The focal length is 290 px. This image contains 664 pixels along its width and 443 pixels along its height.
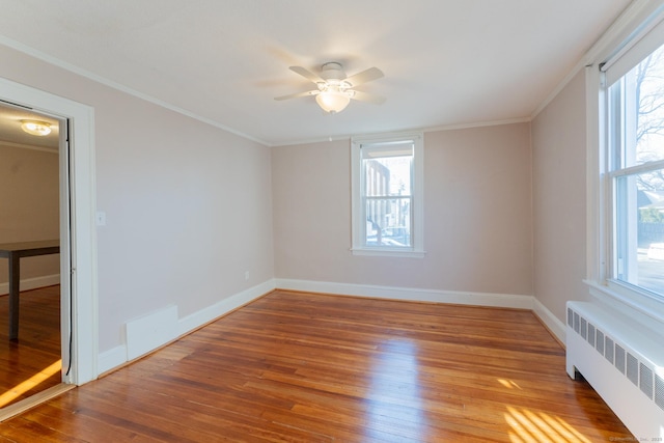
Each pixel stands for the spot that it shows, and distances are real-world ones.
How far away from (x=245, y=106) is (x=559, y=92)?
3098 millimetres

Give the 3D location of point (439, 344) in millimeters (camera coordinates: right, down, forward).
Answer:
(1043, 1199, 2803)

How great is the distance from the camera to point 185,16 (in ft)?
5.41

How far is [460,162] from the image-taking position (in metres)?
3.91

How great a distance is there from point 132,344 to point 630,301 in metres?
3.77

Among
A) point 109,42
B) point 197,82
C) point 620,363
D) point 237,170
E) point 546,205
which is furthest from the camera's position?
point 237,170

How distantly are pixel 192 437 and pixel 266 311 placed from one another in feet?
7.04

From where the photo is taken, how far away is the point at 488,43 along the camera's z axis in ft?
6.44

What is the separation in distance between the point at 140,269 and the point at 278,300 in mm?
2030

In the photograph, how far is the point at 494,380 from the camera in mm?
2193

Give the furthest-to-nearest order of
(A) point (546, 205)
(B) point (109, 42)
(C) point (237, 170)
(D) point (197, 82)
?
1. (C) point (237, 170)
2. (A) point (546, 205)
3. (D) point (197, 82)
4. (B) point (109, 42)

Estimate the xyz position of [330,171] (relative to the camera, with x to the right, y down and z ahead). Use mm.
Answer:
(-24, -781, 4527)

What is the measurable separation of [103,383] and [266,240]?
2741 mm

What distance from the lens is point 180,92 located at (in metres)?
2.71

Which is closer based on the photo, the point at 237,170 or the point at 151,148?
the point at 151,148

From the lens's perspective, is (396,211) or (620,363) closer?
(620,363)

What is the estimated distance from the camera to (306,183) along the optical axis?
15.3ft

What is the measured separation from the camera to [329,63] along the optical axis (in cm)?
216

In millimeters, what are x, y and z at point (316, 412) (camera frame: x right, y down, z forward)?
(-98, 1244, 1880)

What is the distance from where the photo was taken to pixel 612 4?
1.63 metres

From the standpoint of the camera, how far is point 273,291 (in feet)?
15.8

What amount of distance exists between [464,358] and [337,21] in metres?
2.77

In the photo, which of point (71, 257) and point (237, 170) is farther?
point (237, 170)
